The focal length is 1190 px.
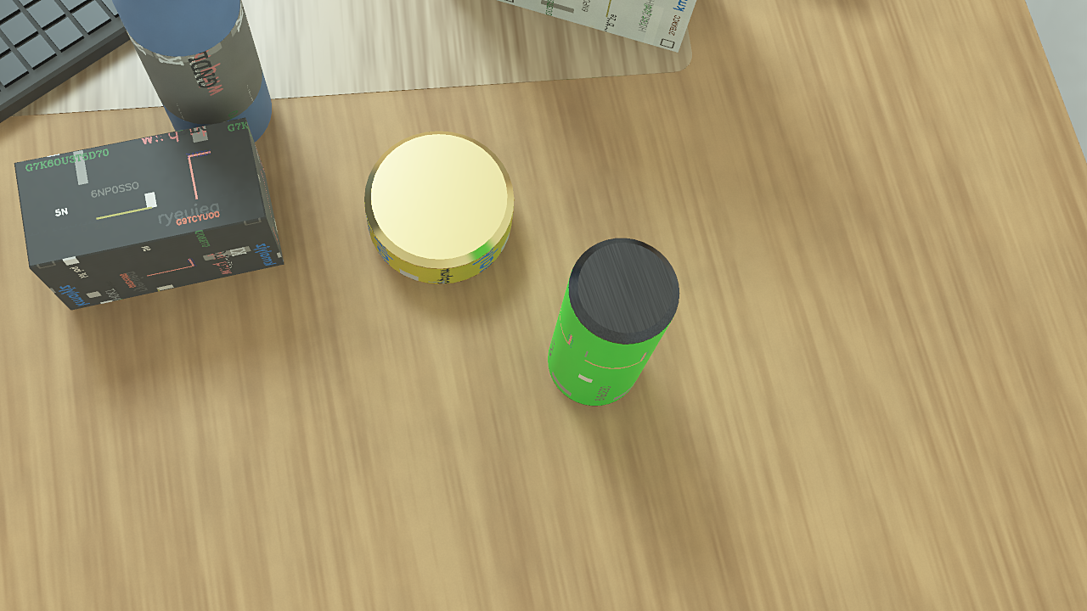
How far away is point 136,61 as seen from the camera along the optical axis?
72.3 centimetres

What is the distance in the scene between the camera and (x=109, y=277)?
642mm

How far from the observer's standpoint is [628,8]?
0.723 meters

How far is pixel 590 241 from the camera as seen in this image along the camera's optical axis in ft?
2.327

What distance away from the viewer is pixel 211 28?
58.9cm

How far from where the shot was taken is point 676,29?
72.9cm

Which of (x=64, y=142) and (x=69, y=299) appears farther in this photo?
(x=64, y=142)

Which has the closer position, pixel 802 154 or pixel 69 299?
pixel 69 299

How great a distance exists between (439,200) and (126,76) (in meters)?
0.214

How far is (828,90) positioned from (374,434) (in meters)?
0.356

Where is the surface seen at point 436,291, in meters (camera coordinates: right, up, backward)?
(-0.063, 0.008, -0.692)

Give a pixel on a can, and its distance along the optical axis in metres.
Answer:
[439, 207], 0.671 metres

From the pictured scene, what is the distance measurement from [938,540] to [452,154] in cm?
35.2

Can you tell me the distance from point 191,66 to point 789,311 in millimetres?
362

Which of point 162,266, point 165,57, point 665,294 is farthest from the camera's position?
point 162,266

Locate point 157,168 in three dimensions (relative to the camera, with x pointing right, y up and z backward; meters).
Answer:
(-0.203, 0.072, -0.627)

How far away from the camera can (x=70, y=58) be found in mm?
705

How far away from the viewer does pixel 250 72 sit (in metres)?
0.653
